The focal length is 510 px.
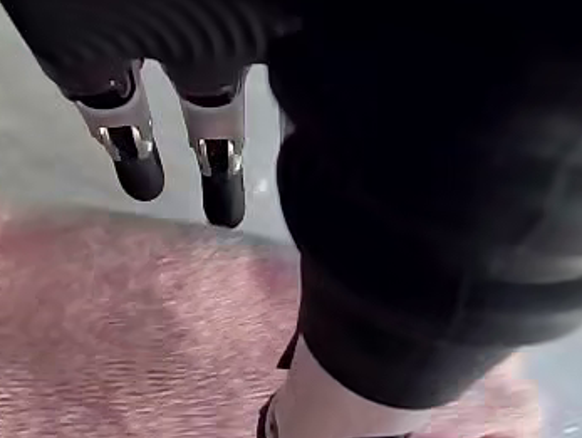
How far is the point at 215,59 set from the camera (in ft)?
0.275

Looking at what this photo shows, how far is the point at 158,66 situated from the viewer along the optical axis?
17.2 cm

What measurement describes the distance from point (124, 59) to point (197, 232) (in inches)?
2.99

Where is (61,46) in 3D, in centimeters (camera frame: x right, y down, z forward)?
(-3.7, -2.7, 8.6)

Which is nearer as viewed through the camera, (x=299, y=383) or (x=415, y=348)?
(x=415, y=348)

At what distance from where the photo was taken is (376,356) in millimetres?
73

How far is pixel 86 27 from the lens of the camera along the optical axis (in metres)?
0.081

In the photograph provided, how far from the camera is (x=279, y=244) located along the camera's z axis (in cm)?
16.6

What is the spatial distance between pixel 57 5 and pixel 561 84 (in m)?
0.067

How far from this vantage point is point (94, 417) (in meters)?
0.118

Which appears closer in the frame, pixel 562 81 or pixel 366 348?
pixel 562 81

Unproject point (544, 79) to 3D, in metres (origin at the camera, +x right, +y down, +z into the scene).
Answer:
(0.023, -0.013, 0.050)

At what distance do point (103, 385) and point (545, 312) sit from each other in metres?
0.103

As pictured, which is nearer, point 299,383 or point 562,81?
point 562,81

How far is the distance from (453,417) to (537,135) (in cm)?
11.6

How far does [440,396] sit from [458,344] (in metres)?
0.016

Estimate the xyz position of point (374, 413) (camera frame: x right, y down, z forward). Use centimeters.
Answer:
(1.4, 3.3, 8.2)

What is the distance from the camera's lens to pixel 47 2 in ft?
0.252

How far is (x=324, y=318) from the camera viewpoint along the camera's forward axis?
2.95 inches

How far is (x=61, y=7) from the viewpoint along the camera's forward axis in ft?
0.255

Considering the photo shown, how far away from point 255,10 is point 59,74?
0.046 metres
